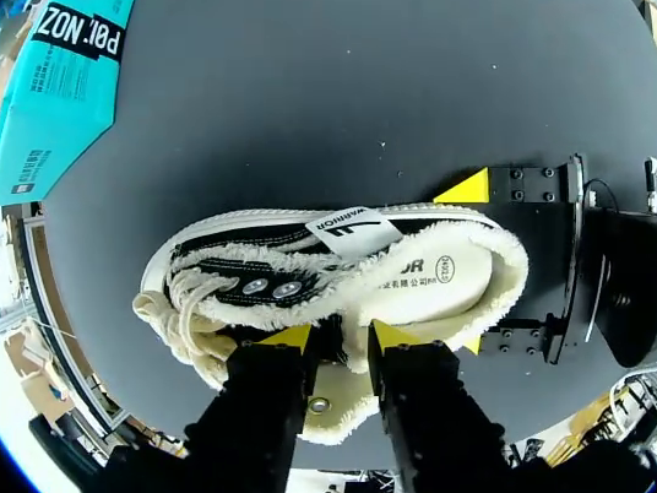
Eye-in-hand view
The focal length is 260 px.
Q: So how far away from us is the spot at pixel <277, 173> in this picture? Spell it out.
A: Seven inches
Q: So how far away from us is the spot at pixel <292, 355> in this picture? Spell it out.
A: Three inches
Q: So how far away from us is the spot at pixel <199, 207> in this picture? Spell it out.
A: Seven inches
